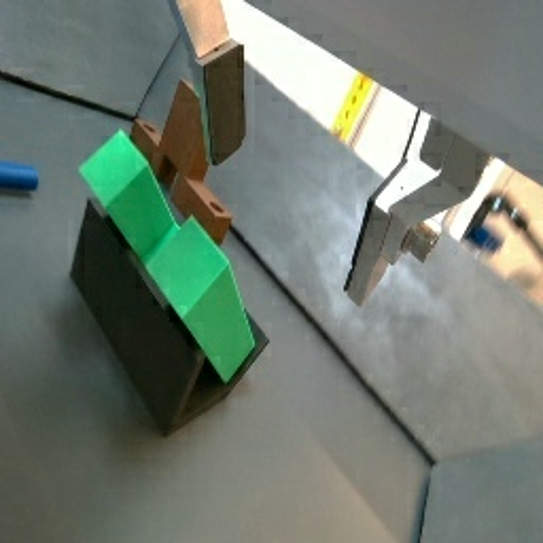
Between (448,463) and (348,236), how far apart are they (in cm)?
22.0

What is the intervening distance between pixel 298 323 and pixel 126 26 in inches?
17.50

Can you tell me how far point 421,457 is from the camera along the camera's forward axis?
33.3 cm

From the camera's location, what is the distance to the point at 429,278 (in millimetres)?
407

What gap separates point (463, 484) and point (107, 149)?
33.8 cm

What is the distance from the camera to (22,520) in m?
0.134

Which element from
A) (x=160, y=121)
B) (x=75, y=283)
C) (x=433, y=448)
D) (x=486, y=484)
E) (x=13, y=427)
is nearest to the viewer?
(x=13, y=427)

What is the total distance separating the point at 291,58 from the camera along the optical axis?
58.7cm

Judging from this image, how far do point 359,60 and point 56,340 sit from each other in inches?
7.93

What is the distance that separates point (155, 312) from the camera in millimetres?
190

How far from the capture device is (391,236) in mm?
105

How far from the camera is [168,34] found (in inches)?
23.41

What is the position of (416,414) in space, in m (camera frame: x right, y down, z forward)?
(0.160, 0.111, 0.348)

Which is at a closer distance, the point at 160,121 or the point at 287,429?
the point at 287,429

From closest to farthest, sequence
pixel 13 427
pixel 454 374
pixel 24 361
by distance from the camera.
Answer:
pixel 13 427
pixel 24 361
pixel 454 374

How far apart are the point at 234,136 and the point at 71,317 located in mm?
142

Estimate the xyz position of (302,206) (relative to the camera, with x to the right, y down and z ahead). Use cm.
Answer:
(5.1, -6.9, 45.4)

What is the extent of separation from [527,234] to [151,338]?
721mm

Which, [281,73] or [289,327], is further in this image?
[281,73]

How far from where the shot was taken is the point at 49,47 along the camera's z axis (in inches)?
16.58

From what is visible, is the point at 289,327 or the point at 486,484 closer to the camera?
the point at 486,484

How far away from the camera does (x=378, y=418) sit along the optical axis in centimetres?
33.8

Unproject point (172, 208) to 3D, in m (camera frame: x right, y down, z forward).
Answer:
(-0.111, -0.059, 0.401)
